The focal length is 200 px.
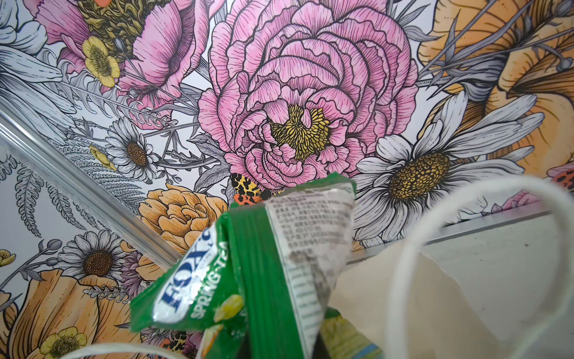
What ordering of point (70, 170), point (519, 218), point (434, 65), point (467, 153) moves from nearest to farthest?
point (434, 65) < point (467, 153) < point (519, 218) < point (70, 170)

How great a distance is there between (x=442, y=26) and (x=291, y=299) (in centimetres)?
35.2

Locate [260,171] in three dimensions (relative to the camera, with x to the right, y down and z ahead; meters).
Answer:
(-0.042, -0.034, 0.401)

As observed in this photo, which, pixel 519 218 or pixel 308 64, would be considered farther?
pixel 519 218

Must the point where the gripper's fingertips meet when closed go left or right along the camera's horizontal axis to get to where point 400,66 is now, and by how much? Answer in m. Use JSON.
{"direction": "right", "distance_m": 0.167}

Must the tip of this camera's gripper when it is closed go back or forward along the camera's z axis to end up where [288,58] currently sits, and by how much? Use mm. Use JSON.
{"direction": "forward", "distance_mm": 196}

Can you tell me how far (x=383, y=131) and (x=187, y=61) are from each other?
32.7 cm

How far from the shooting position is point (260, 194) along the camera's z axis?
0.433 meters

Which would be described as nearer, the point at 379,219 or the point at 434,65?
the point at 434,65

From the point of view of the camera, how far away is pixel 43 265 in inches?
14.83

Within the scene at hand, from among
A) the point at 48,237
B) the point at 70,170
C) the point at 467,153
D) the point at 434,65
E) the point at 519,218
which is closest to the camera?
the point at 434,65

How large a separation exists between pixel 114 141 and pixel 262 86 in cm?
32.4

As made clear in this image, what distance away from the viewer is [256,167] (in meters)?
0.397

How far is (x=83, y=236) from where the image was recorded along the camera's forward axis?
44.1 cm

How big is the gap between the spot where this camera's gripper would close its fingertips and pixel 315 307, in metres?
0.036

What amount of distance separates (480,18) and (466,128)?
134 mm

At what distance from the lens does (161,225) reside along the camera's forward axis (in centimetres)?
52.9

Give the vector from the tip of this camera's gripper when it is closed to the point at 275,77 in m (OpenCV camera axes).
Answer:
(-0.008, -0.212, 0.211)

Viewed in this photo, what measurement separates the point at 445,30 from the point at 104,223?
71.8 cm

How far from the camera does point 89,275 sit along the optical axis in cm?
42.8

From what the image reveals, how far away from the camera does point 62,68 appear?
0.335 metres

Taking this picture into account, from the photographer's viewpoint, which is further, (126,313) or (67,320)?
(126,313)

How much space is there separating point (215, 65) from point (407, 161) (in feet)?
1.150

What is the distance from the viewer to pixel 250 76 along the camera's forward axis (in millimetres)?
310

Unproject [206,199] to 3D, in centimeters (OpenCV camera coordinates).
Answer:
(-17.2, 1.9, 45.9)

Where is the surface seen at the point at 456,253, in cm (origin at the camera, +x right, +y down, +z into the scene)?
(31.7, 10.6, 36.3)

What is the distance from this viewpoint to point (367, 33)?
0.264 metres
